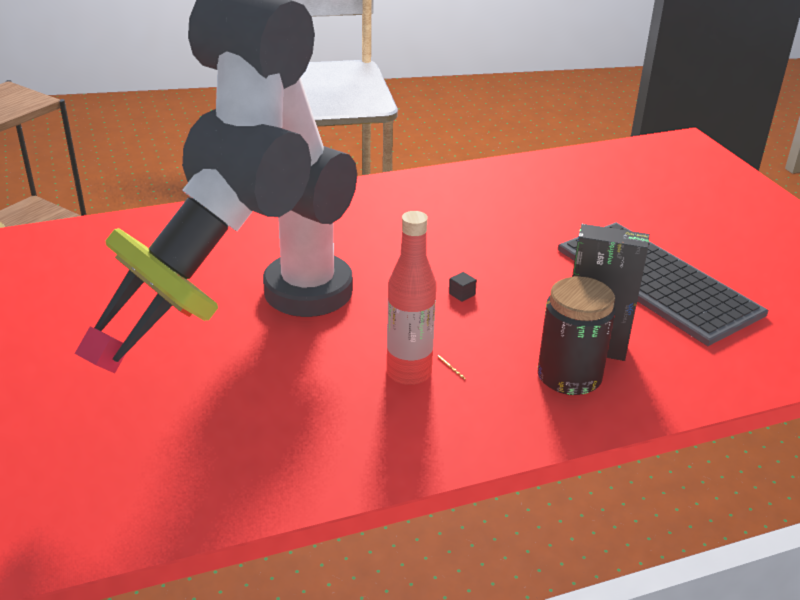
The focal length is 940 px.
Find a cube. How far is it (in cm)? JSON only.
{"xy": [462, 286], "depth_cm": 135.6}
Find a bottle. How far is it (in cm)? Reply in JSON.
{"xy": [411, 306], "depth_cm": 114.5}
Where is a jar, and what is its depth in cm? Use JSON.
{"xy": [576, 335], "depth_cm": 114.5}
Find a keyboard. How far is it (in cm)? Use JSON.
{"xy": [688, 295], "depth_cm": 136.9}
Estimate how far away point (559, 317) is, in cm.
114.7
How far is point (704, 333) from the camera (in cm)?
129.8
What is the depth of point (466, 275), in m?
1.378
